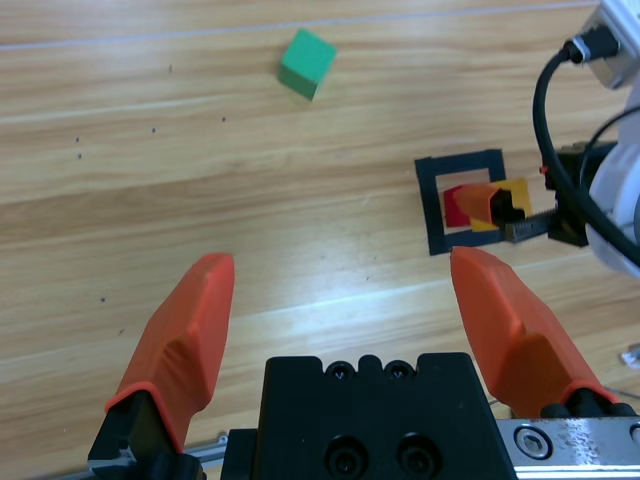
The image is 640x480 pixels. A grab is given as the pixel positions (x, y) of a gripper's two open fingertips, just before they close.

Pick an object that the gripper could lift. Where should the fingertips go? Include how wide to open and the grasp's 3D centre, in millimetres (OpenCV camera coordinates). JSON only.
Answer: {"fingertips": [[277, 54], [333, 87]], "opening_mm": 63, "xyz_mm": [-13, -172, 391]}

